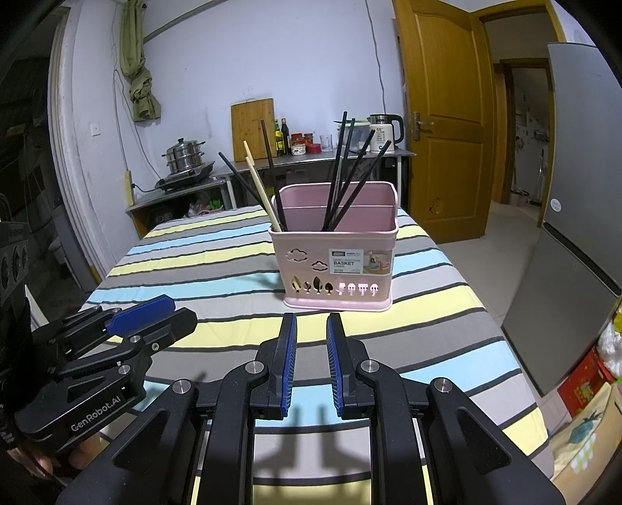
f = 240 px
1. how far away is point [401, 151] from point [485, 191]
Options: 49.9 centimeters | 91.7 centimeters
91.7 centimeters
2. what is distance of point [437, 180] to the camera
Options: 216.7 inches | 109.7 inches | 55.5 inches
55.5 inches
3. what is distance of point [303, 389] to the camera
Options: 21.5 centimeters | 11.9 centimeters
21.5 centimeters
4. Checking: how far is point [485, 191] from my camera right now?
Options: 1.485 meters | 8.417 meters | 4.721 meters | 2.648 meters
1.485 meters
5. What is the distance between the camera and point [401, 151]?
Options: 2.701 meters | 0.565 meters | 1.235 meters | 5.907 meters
1.235 meters
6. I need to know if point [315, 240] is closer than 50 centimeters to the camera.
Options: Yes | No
Yes
